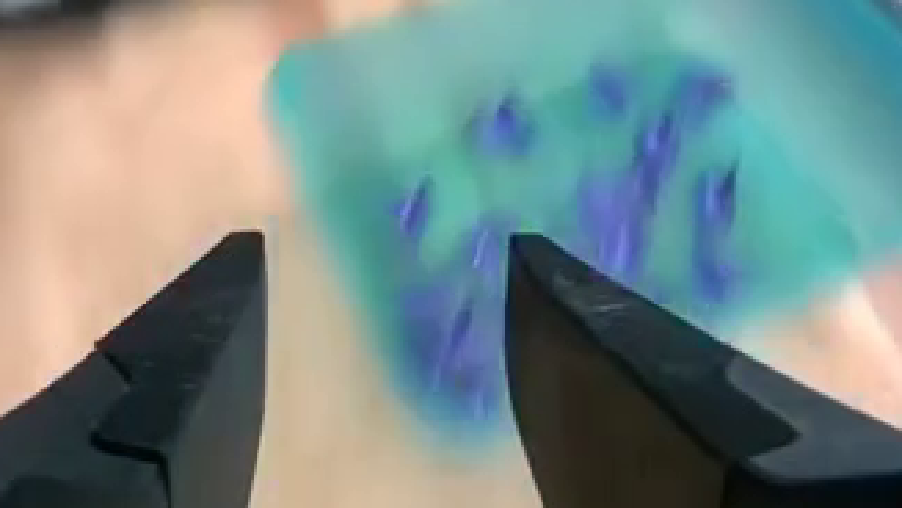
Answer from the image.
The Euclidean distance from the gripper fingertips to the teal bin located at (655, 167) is 23.6 centimeters.
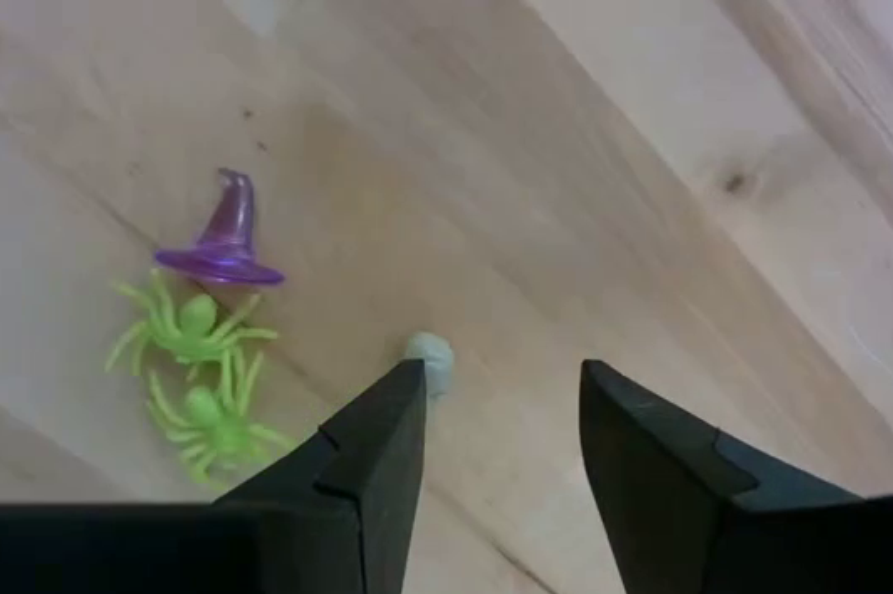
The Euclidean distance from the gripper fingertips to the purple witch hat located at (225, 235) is 6.7 centimeters.
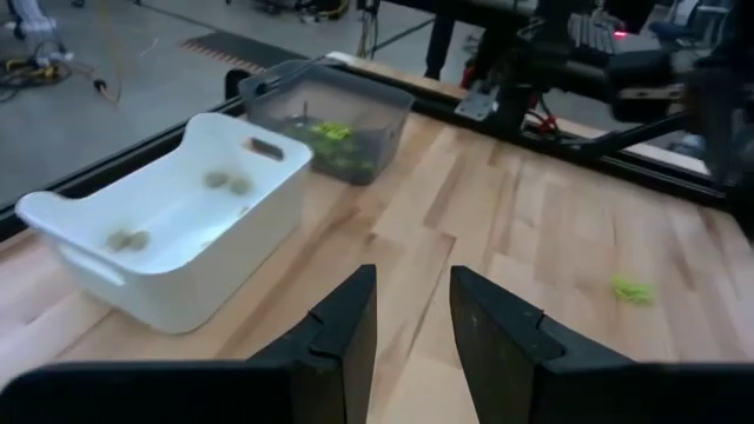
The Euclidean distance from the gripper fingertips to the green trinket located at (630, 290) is 38.9 centimeters.
